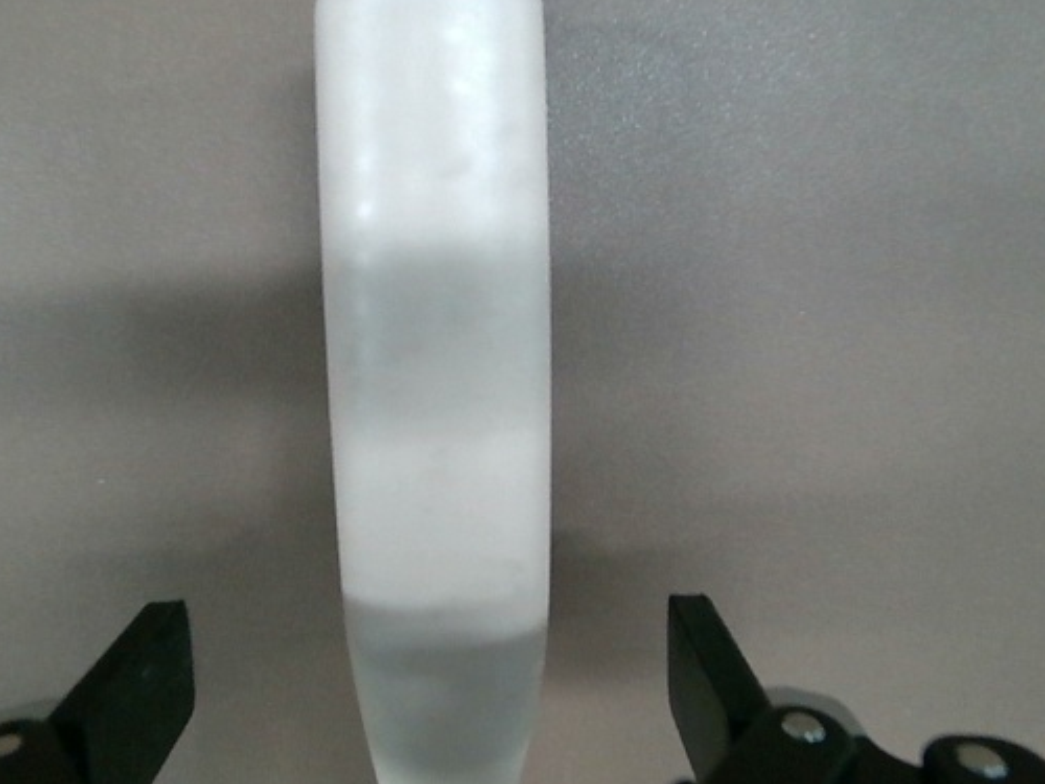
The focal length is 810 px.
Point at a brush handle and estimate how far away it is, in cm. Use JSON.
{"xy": [433, 339], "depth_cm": 12.8}
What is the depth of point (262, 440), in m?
0.186
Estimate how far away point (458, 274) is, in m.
0.127
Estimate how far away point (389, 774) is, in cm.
14.6
